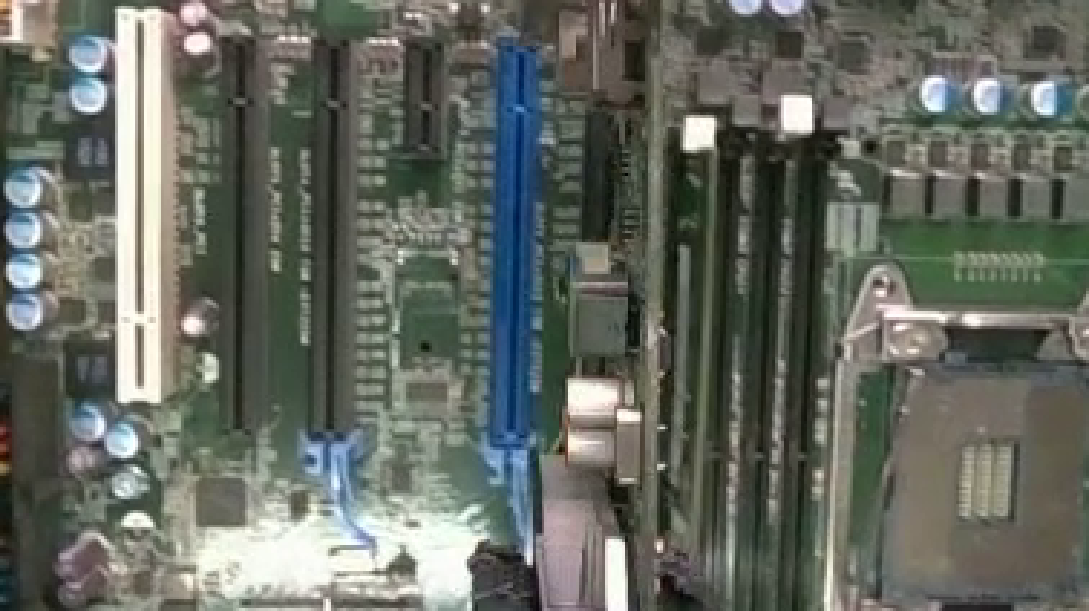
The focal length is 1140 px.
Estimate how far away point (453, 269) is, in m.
0.262
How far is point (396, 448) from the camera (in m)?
0.265
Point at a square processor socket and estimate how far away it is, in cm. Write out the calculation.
Position in the image: (992, 439)
Opposite edges: (979, 600), (999, 367)
Apparent span = √((999 − 979)² + (600 − 367)²) = 234 px
True span ≈ 5.7 cm
Depth = focal length × true span ÷ apparent span = 1140 × 5.7 ÷ 234 = 27.8 cm
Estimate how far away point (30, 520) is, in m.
0.244
